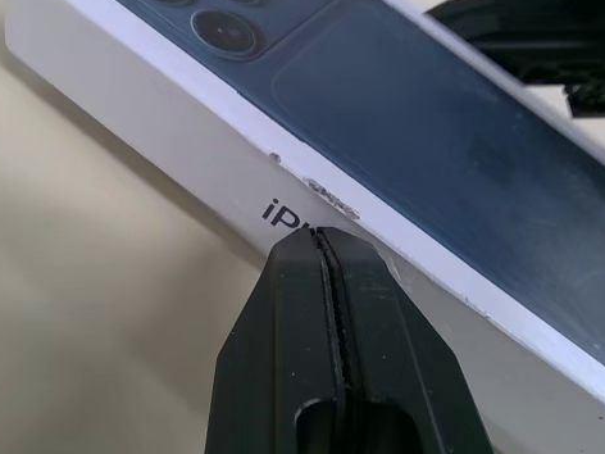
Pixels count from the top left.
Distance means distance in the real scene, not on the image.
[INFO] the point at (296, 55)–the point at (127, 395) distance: 3.3 inches.
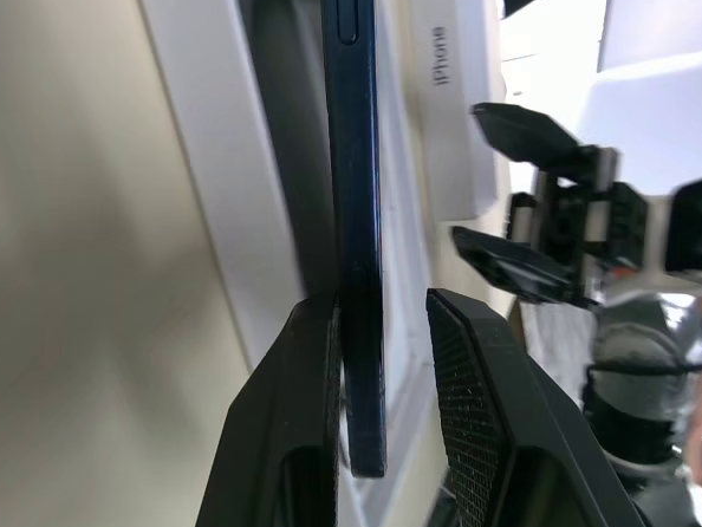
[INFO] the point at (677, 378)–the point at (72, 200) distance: 13.5 inches.
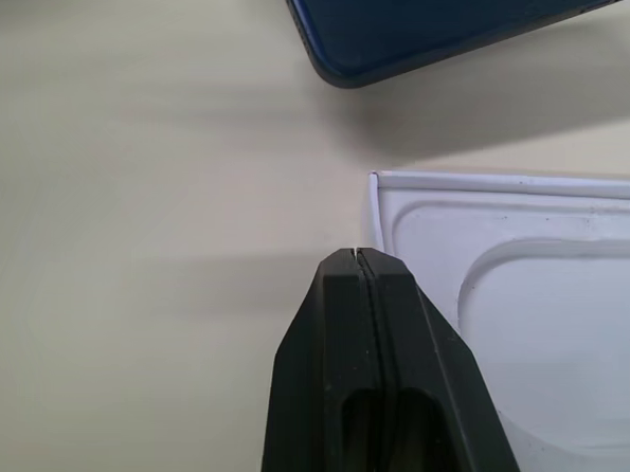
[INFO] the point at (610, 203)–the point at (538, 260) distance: 1.4 inches.
